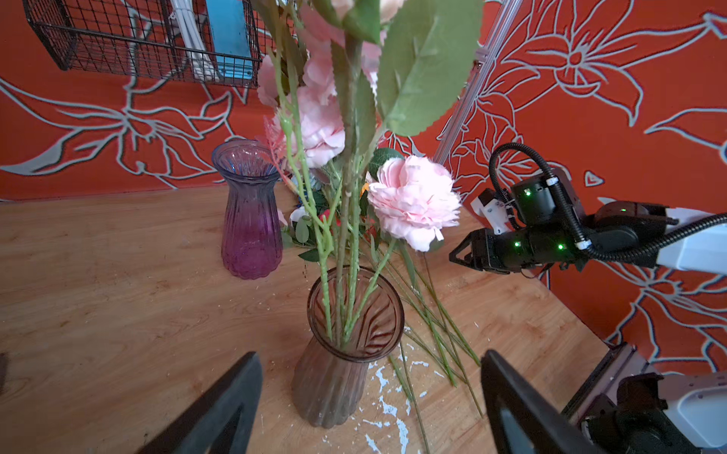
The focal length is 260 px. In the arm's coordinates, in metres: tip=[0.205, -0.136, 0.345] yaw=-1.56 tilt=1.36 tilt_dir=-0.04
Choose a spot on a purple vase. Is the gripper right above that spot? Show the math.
Purple vase: pixel (250, 212)
Where the gripper would land: below the image
Error right in the image ≈ -0.136 m
Error up in the image ≈ 0.270 m
Image right, in the arm's axes = (cos(yaw), sin(yaw)) = (cos(-1.56), sin(-1.56)) = (0.011, -1.000)
Image up, in the arm's axes = (-sin(yaw), cos(yaw)) = (1.000, 0.011)
Move = error right * image right + error up * image up = -0.136 * (0.011, -1.000) + 0.270 * (1.000, 0.011) = (0.269, 0.139) m
Target = tip + move = (0.205, -0.136) + (0.269, 0.139) = (0.474, 0.003) m
Distance to move = sqrt(0.269^2 + 0.139^2) = 0.303 m
Lined up (within 0.02 m)? 0.303 >= 0.02, so no
